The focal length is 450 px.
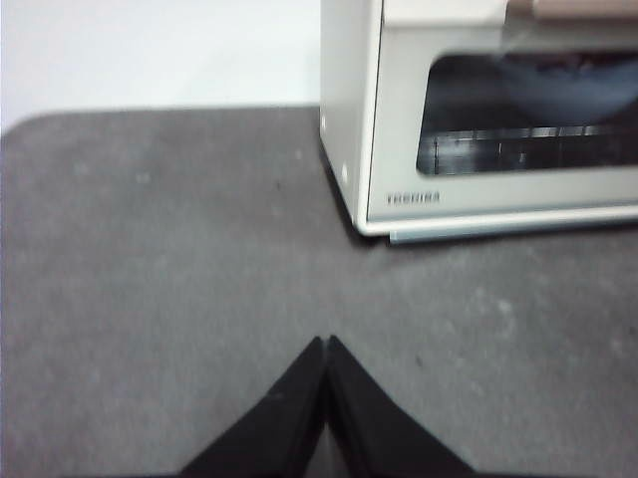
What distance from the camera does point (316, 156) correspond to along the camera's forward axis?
539 mm

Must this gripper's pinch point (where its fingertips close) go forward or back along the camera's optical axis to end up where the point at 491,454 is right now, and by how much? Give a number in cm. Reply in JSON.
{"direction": "forward", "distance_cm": 10.3}

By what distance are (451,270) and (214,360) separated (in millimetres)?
190

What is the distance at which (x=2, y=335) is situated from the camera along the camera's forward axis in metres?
0.289

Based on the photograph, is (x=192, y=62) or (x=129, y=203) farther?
(x=192, y=62)

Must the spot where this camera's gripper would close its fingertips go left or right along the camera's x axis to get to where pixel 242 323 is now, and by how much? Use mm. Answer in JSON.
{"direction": "left", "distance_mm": 57}

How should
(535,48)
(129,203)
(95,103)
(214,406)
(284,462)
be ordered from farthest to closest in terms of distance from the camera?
(95,103), (129,203), (535,48), (214,406), (284,462)

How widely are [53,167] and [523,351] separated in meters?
0.500

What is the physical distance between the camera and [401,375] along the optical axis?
0.267m

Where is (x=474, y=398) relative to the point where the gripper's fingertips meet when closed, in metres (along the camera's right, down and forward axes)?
(0.081, 0.060, 0.131)

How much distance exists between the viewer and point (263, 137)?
588 mm

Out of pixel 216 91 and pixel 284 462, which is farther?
pixel 216 91

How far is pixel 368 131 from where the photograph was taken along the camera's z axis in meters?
0.302

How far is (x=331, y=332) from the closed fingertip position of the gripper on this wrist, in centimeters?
17.5

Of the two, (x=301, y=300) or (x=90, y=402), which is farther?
(x=301, y=300)

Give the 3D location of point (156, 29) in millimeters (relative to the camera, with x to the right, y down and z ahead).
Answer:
(-234, -289, 624)

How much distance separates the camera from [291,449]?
77mm

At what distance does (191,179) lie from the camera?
1.581ft

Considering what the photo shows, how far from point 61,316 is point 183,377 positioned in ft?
0.355

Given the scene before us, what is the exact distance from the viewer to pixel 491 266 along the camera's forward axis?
359mm

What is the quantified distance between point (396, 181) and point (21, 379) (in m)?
0.266

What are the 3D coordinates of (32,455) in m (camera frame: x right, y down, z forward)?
(-0.144, 0.106, 0.221)

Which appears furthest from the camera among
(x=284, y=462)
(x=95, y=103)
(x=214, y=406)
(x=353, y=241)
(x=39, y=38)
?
(x=95, y=103)

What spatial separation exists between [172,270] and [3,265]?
0.132m

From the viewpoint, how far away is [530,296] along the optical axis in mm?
330

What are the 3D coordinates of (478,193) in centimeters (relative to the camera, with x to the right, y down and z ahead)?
(11.6, -3.5, 34.7)

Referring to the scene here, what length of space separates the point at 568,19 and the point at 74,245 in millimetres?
387
